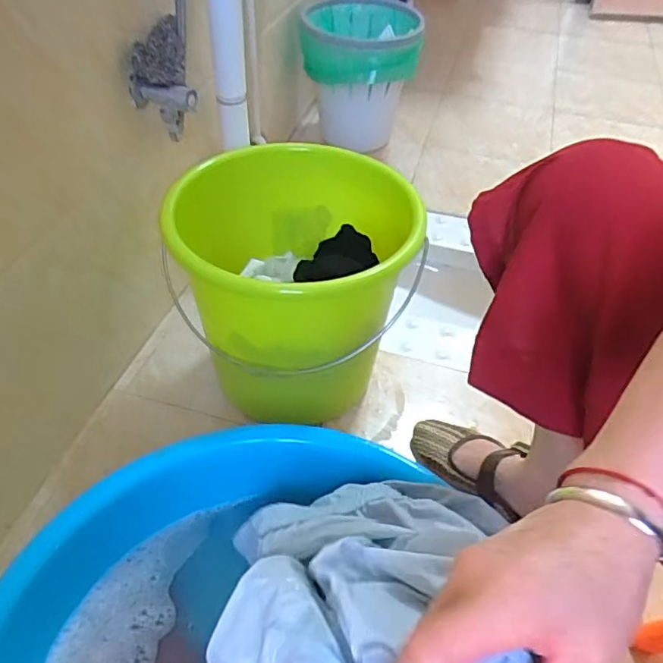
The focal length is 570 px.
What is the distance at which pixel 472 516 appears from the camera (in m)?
0.522

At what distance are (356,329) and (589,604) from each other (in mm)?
456

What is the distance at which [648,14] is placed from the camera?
194.2 cm

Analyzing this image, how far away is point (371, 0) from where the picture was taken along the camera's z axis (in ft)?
4.143

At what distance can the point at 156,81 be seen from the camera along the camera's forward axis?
719 millimetres

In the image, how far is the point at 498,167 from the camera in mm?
1282

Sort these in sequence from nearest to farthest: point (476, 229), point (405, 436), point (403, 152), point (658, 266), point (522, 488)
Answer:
point (658, 266) < point (476, 229) < point (522, 488) < point (405, 436) < point (403, 152)

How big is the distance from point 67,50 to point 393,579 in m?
0.624

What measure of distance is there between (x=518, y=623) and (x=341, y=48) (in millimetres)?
1092

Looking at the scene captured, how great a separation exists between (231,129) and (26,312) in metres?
0.468

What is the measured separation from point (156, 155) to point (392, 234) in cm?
36.4

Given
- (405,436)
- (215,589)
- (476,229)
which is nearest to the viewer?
(476,229)

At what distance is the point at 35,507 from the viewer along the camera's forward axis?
701mm

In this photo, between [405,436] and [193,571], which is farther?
[405,436]

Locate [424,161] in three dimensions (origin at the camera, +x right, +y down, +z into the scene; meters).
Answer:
(0.219, -0.399, 1.351)

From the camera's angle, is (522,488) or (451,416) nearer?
(522,488)

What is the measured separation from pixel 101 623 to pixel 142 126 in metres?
0.602

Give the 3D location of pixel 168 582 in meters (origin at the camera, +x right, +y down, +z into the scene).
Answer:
(-0.169, 0.261, 0.594)

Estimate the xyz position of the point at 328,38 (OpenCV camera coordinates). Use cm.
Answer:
(-0.5, -56.3, 110.1)

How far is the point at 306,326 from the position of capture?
64.1cm

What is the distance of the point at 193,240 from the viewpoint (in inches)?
34.01

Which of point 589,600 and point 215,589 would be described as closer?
point 589,600

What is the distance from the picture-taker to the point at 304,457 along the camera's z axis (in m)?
0.621
